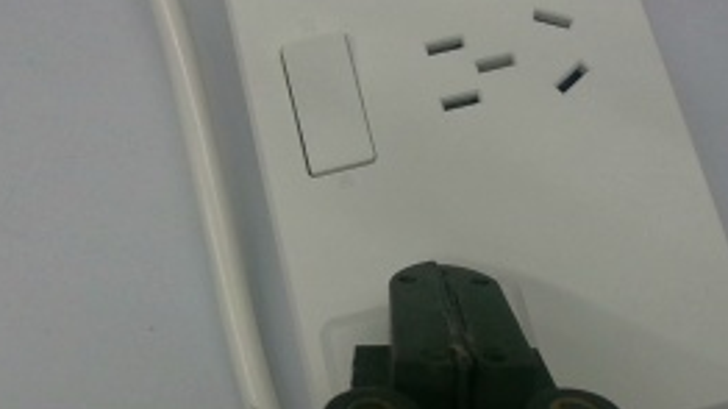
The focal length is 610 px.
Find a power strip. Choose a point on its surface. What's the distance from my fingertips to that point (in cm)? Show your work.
Where the fingertips would meet: pixel (433, 315), depth ≈ 11.2 cm
Power strip: pixel (493, 157), depth ≈ 11.8 cm
Forward = object depth − fingertip depth = 11.8 − 11.2 = 0.6 cm
Right of the fingertips ≈ 1.2 cm
Down from the fingertips ≈ -3.1 cm
Total distance = √(forward² + right² + down²) = √(0.6² + 1.2² + (-3.1)²) = 3.4 cm
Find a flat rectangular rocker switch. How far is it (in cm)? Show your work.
Pixel: (326, 104)
Opposite edges: (295, 111), (360, 95)
Span in pixels = √((360 − 295)² + (111 − 95)²) = 67 px
Physical span ≈ 1.3 cm
Distance from the camera = focal length × physical span / span in pixels = 610 × 1.3 / 67 = 11.8 cm
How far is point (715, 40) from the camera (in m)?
0.149
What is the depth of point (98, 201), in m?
0.146
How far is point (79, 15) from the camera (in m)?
0.157
